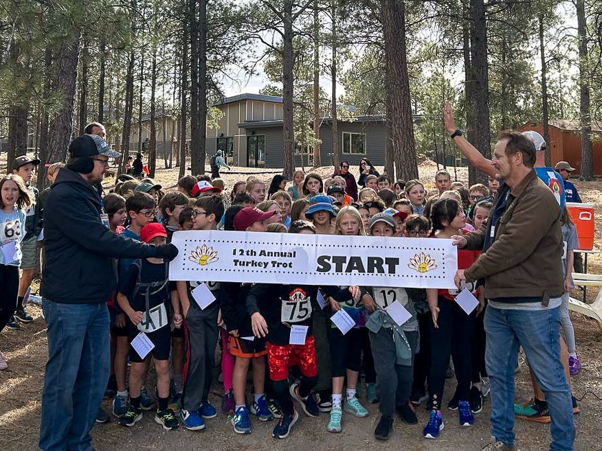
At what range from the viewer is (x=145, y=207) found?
4.22 metres

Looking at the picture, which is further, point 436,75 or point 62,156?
point 436,75

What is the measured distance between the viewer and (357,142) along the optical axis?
3582cm

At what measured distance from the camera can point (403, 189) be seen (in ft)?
28.9

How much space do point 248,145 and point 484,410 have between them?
117ft

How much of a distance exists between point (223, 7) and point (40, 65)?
10.0m

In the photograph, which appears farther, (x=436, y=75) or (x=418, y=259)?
(x=436, y=75)

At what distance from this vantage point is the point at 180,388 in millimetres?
4732

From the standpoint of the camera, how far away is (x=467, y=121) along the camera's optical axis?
14.6m

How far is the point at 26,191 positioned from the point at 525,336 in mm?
5240

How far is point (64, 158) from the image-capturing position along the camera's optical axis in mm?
9052

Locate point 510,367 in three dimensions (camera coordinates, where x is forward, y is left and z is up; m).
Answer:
(3.59, -1.53, -1.04)

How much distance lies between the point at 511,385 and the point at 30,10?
6.69m

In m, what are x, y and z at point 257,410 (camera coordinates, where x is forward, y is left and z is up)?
(4.24, 0.38, -1.59)

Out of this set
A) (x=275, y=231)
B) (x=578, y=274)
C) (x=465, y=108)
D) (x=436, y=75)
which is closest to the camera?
(x=275, y=231)

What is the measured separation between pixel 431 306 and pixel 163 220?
9.58 ft

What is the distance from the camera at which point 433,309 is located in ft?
13.2

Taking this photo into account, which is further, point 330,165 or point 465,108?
point 330,165

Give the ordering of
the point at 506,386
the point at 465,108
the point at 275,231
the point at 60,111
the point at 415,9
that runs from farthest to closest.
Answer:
the point at 465,108 → the point at 415,9 → the point at 60,111 → the point at 275,231 → the point at 506,386

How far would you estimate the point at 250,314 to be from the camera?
390 cm

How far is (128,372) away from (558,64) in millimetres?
23294

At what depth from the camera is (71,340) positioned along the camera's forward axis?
3.32 metres

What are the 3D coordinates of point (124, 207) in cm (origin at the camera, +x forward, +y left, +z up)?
(416, 150, 15)
